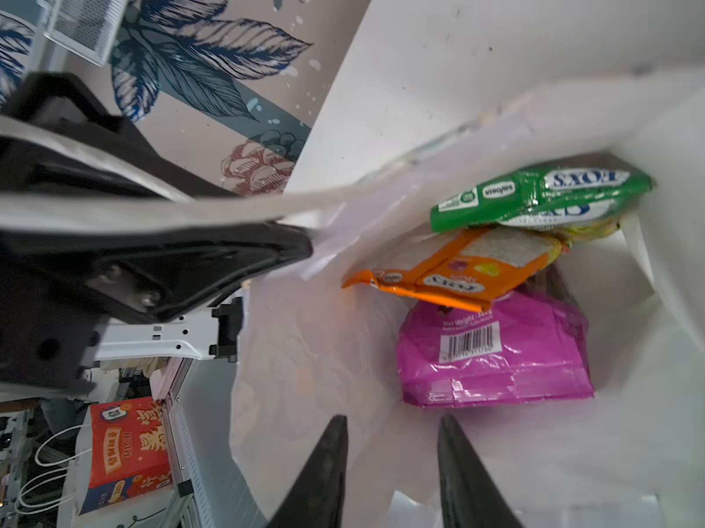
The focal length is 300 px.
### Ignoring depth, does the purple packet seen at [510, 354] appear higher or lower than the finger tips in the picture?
Higher.

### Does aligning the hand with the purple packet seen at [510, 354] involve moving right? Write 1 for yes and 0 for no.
1

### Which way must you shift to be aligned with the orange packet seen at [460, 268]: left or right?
Right.

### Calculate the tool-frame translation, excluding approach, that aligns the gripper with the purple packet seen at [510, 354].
Right by 8.0 cm / down by 5.7 cm.

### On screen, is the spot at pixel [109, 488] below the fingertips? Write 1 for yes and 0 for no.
1.

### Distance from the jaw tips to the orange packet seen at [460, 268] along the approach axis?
Around 11.2 cm.

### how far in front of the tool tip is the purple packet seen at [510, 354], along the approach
Around 9.3 cm.

